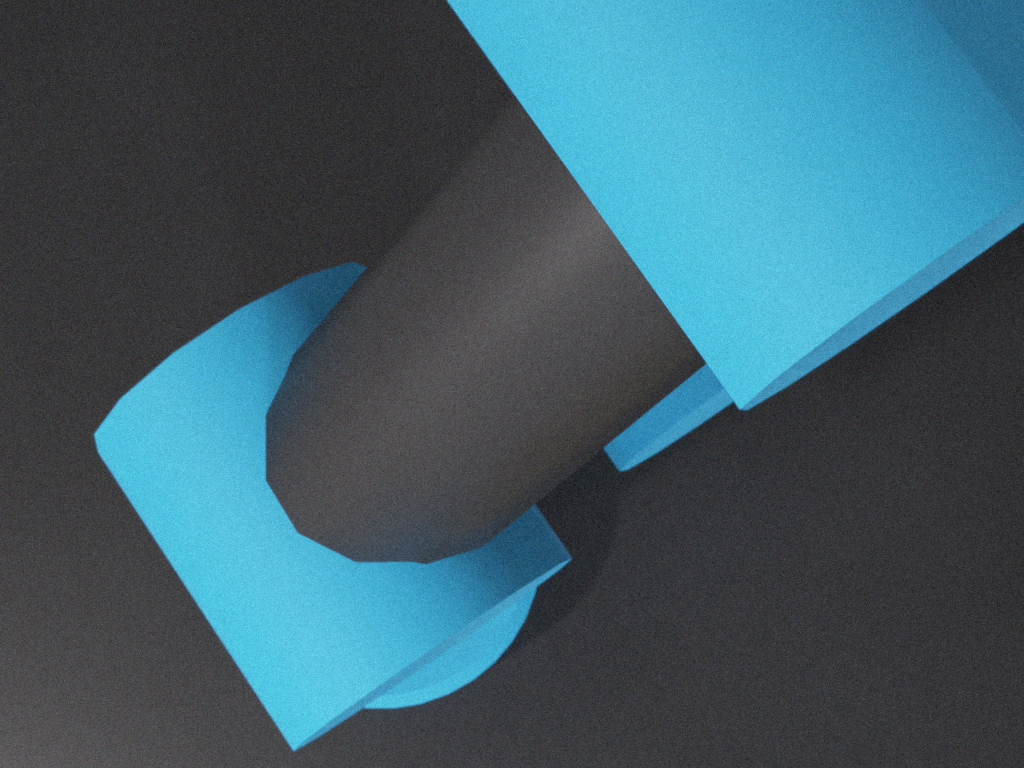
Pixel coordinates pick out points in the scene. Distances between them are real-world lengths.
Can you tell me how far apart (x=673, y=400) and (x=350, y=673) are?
111 mm

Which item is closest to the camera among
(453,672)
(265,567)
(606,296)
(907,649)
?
(606,296)

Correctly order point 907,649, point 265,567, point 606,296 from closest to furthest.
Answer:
1. point 606,296
2. point 265,567
3. point 907,649

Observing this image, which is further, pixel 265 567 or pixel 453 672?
pixel 453 672

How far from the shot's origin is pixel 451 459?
0.32m

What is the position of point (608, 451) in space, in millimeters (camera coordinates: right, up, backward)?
(25, -17, -447)

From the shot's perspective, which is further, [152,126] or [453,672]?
[152,126]

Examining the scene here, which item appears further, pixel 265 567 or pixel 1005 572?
pixel 1005 572

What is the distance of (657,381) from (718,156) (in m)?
0.07

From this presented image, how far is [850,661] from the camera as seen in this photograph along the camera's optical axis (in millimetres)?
565

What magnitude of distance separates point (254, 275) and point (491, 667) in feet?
0.50

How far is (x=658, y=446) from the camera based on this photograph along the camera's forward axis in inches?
18.03

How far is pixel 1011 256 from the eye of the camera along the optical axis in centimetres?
58.6

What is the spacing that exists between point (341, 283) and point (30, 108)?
261mm

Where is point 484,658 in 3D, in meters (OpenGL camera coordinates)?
(-0.008, -0.084, -0.533)

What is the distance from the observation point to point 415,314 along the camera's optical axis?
1.013 ft

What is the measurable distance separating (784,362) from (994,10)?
5.6 cm

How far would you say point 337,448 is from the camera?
33.8cm

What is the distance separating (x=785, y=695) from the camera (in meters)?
0.56

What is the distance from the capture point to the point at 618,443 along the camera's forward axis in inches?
17.23

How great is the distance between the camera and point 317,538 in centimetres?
35.6

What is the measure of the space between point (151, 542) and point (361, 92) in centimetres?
16.7

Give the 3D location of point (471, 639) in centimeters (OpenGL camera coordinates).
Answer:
(-1.2, -7.8, -53.2)
